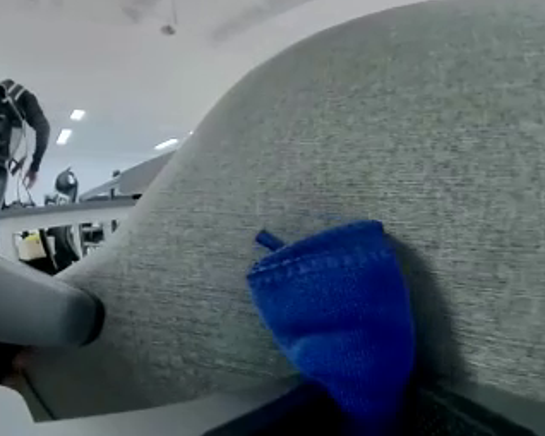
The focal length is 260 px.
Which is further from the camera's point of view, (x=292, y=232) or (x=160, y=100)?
(x=160, y=100)

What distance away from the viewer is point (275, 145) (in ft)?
0.385

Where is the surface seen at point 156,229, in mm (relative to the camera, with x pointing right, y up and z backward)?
(-61, -5, -142)

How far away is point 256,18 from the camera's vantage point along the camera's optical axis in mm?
3852

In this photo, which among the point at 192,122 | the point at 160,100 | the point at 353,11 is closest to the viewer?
the point at 353,11

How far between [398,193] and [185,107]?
5740 millimetres

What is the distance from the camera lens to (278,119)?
0.394 feet

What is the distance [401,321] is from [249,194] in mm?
83

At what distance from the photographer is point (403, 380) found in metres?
0.078

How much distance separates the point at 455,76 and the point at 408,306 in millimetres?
88

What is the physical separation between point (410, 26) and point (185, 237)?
0.142 metres

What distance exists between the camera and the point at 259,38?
4364 millimetres

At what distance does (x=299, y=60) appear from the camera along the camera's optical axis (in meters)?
0.126

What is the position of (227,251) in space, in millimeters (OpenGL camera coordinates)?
(-20, -14, -119)

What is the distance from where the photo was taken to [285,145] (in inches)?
4.49

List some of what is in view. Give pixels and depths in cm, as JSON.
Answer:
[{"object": "blue cloth", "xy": [338, 316], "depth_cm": 9.1}]

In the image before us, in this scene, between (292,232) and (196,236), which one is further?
(196,236)

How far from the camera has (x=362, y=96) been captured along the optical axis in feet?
0.316
